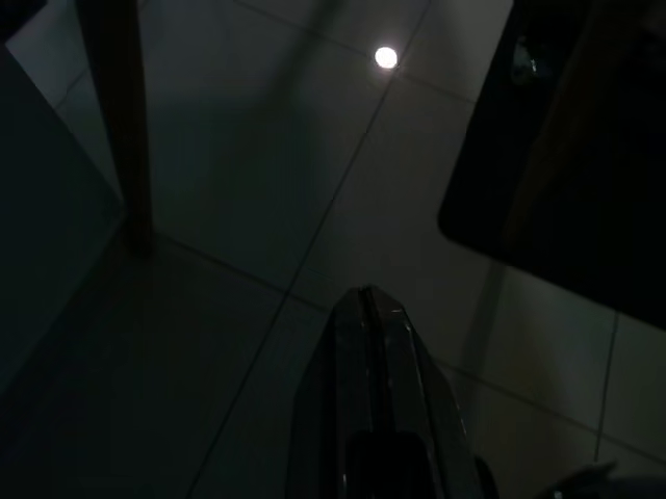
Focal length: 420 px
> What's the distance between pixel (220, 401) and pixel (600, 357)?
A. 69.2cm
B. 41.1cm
A
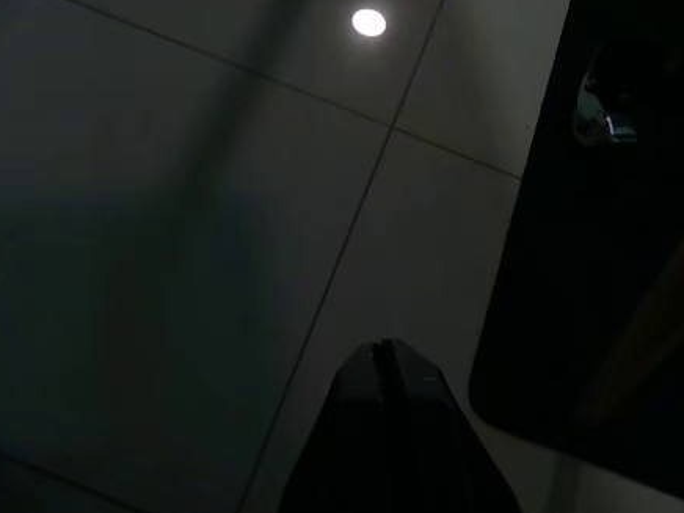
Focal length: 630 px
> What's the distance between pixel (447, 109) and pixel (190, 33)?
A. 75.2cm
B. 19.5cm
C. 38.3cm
C
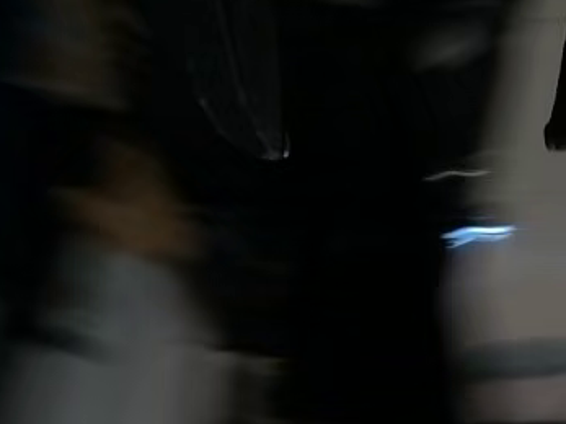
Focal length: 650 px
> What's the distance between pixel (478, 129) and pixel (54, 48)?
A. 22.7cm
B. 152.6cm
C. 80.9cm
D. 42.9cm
C
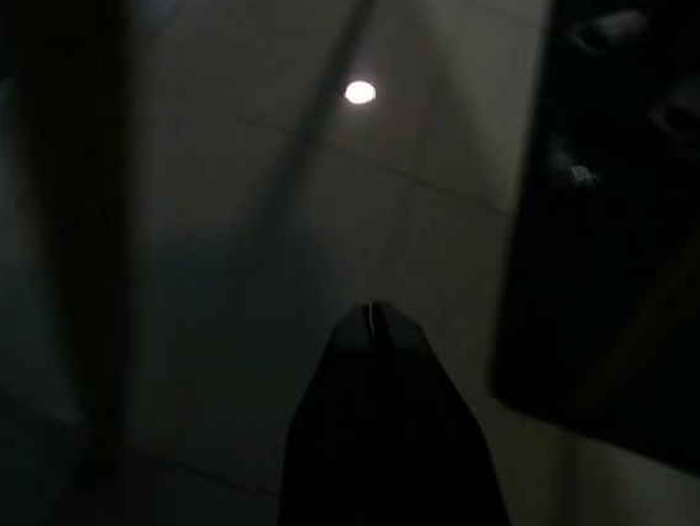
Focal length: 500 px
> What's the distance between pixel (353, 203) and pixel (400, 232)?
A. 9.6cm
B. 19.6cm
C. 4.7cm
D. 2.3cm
A
